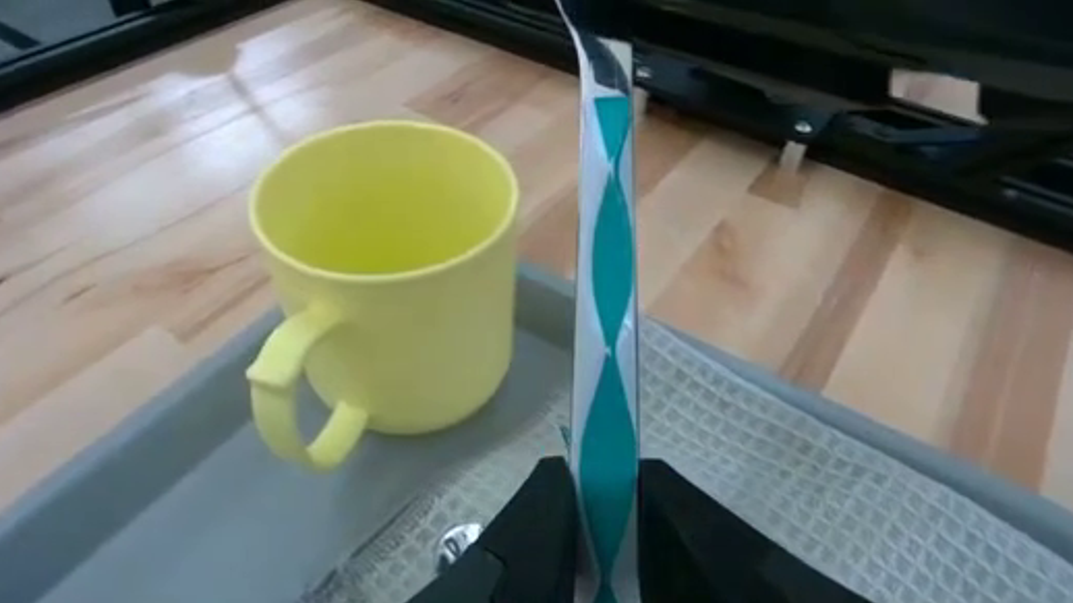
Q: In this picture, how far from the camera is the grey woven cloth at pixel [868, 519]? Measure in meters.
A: About 0.223 meters.
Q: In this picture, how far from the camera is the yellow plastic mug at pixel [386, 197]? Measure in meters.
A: About 0.240 meters.
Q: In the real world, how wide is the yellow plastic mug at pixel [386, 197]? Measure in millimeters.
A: About 73 millimeters.
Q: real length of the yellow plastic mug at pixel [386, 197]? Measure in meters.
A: About 0.108 meters.
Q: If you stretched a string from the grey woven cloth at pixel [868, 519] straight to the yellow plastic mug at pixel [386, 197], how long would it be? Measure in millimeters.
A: About 200 millimeters.
